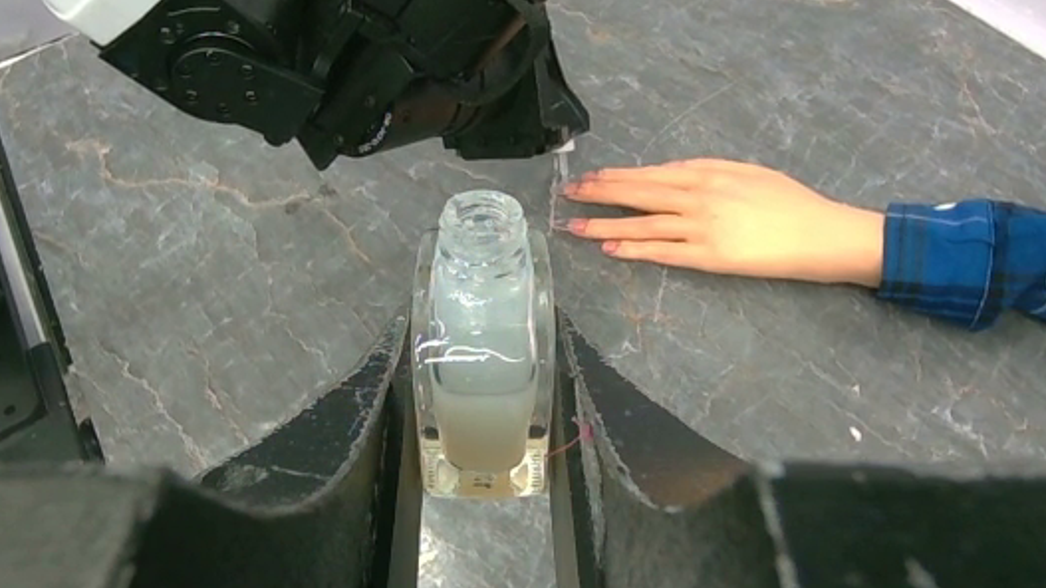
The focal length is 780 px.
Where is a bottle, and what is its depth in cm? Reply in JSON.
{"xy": [483, 318], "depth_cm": 11.3}
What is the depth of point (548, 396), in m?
0.120
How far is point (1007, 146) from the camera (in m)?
0.537
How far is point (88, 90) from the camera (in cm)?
60.7
